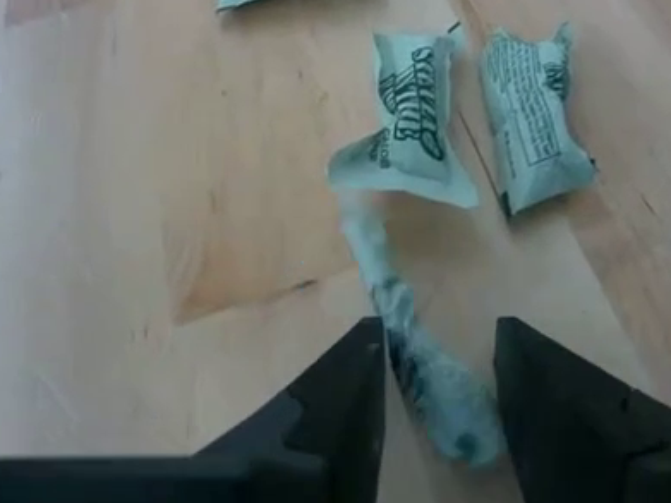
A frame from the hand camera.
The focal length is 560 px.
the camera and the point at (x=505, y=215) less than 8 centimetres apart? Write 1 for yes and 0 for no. 0
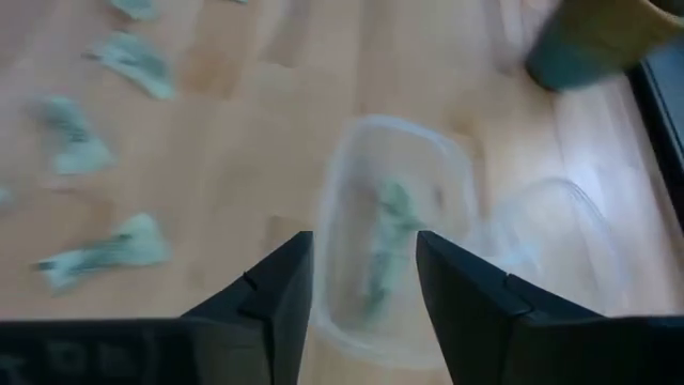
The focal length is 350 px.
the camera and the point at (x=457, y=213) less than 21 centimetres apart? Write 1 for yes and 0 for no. 0
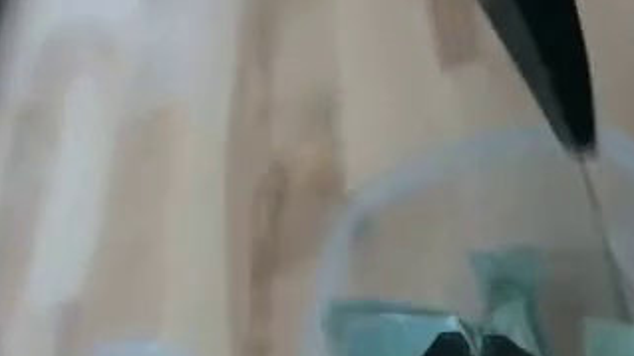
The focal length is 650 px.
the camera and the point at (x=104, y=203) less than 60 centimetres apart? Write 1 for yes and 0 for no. 1
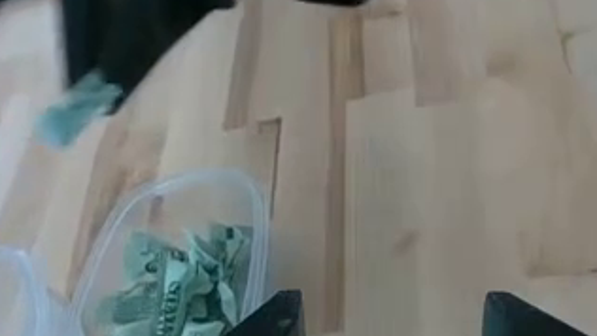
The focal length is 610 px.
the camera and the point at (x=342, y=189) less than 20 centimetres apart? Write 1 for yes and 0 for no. 0
